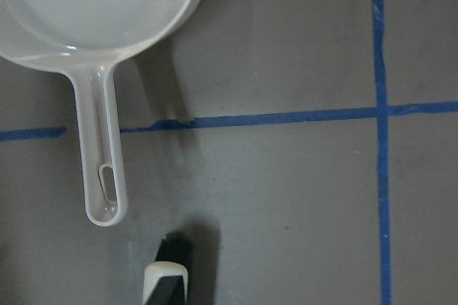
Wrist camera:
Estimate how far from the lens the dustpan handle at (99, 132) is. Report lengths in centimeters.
37.3cm
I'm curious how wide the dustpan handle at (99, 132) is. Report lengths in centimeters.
3.0cm
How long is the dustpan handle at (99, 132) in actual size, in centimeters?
12.8cm
